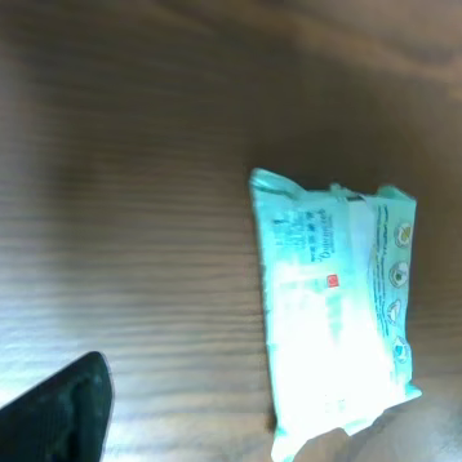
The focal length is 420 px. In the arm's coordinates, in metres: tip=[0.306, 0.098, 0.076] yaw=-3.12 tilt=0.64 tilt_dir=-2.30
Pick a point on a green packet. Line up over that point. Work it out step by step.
Green packet: pixel (333, 232)
Spot straight below the gripper: (183, 318)
Offset right in the picture ≈ 0.058 m
Offset up in the picture ≈ 0.036 m
Picture right, in the arm's axes = (cos(yaw), sin(yaw)) = (cos(-3.12), sin(-3.12)) = (-1.000, -0.022)
Picture up, in the arm's axes = (-sin(yaw), cos(yaw)) = (0.022, -1.000)
Move = offset right * picture right + offset up * picture up = 0.058 * (-1.000, -0.022) + 0.036 * (0.022, -1.000) = (-0.057, -0.037) m
Target = tip + move = (0.306, 0.098) + (-0.057, -0.037) = (0.249, 0.061) m
Distance to move = sqrt((-0.057)^2 + (-0.037)^2) = 0.068 m
Lined up already (within 0.02 m)? 0.068 >= 0.02, so no
